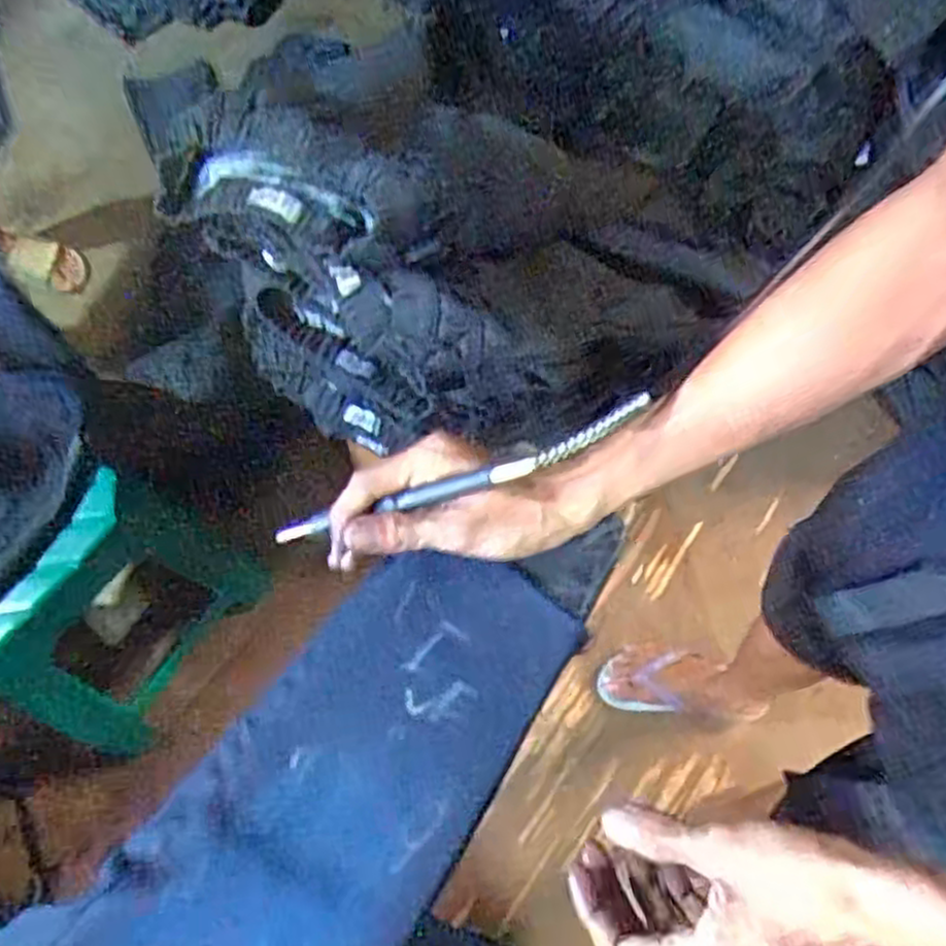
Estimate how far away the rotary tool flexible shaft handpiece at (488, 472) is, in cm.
45.9
